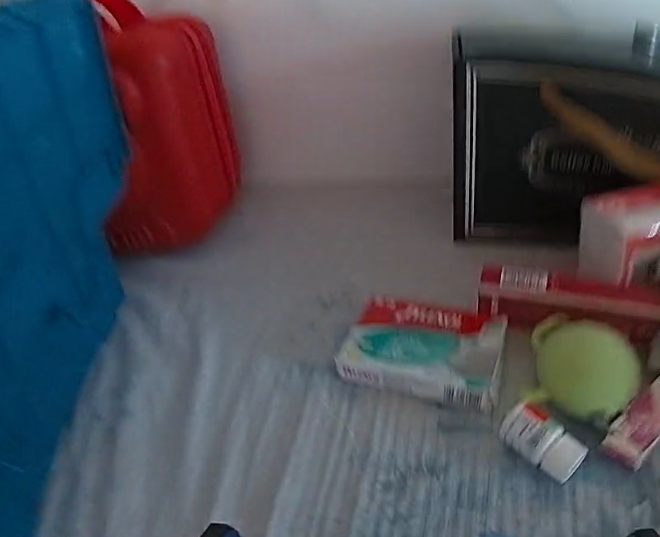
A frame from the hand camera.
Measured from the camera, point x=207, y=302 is 17 inches away.
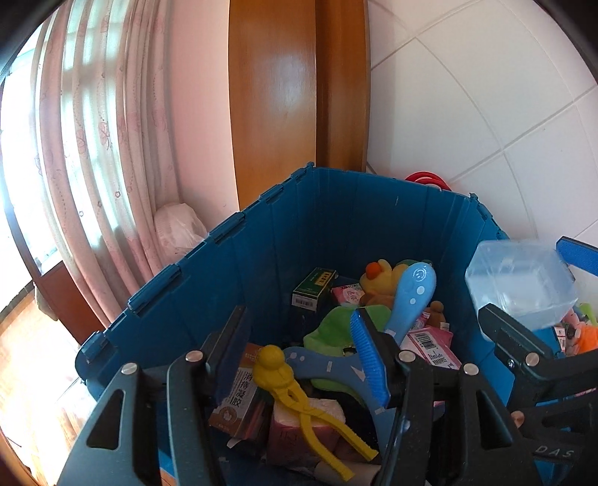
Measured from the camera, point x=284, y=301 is 18 inches away.
